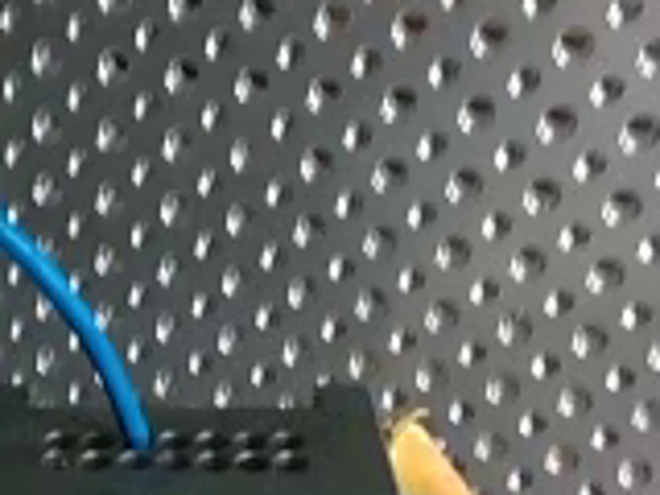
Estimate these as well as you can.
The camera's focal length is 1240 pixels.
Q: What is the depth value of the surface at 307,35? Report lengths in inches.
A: 13.1 in.
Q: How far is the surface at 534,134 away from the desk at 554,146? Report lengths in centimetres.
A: 0.6 cm.
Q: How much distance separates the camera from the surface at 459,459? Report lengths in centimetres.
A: 38.4 cm.
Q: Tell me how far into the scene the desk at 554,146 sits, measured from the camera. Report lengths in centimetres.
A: 33.6 cm.
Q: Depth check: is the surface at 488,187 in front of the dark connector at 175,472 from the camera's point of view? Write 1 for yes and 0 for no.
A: 0
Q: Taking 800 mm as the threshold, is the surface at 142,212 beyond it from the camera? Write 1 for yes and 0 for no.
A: 0
